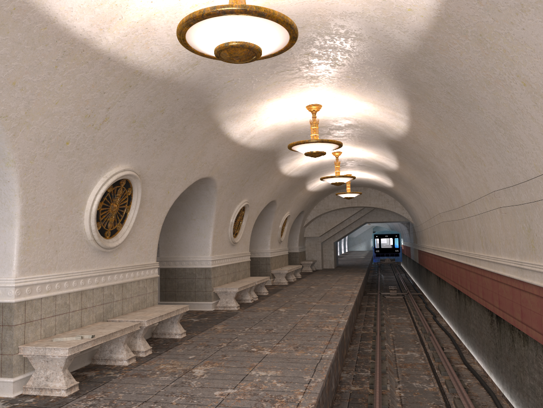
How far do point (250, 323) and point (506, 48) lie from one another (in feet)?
21.9

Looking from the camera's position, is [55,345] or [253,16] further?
[55,345]

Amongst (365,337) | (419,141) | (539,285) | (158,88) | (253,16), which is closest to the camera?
(253,16)

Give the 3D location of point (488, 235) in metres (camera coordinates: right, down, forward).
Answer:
(3.57, 0.51, 7.76)

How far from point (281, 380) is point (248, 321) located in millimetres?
3936

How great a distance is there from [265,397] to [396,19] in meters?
3.97

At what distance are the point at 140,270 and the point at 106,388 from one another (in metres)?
2.67

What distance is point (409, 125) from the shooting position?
821 cm

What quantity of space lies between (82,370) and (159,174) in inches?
122

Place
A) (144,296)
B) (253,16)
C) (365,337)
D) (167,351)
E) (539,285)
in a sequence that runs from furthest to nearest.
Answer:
(365,337) > (144,296) > (167,351) > (539,285) > (253,16)

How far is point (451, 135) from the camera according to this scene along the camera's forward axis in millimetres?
6925

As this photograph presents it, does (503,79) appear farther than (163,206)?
No

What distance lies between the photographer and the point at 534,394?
20.1 ft

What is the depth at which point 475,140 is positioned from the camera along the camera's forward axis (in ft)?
20.2

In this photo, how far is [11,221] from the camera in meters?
5.01

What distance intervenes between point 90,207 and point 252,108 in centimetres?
328

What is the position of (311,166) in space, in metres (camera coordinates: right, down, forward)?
(1.25, -1.18, 14.65)

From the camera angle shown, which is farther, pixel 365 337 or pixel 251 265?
pixel 251 265

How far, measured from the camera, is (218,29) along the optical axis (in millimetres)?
3625

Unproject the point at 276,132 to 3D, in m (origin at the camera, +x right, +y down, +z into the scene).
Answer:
(0.11, -1.50, 9.89)

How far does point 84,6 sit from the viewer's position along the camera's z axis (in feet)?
13.4

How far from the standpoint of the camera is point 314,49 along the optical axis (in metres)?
6.04

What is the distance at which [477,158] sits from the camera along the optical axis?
21.6 feet
